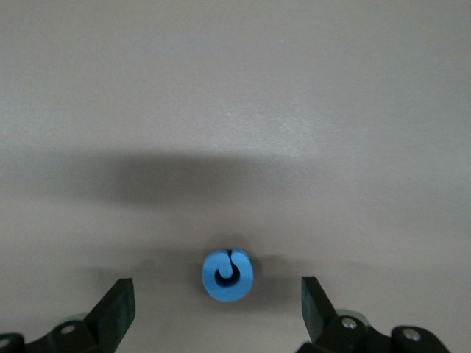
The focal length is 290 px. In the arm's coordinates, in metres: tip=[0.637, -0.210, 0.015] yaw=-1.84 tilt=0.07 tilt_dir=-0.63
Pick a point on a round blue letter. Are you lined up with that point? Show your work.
Round blue letter: pixel (227, 275)
Where the gripper would land: (219, 274)
Gap right in the picture ≈ 0.005 m
Gap up in the picture ≈ -0.001 m
Picture right, in the arm's axes = (cos(yaw), sin(yaw)) = (cos(-1.84), sin(-1.84)) = (-0.266, -0.964)
Picture up, in the arm's axes = (-sin(yaw), cos(yaw)) = (0.964, -0.266)
Move = gap right × picture right + gap up × picture up = 0.005 × (-0.266, -0.964) + (-0.001) × (0.964, -0.266) = (-0.002, -0.005) m
Target = tip + move = (0.637, -0.210) + (-0.002, -0.005) = (0.635, -0.215) m
Distance to move = √((-0.002)² + (-0.005)²) = 0.005 m
Lined up (within 0.02 m)? 0.005 < 0.02, so yes
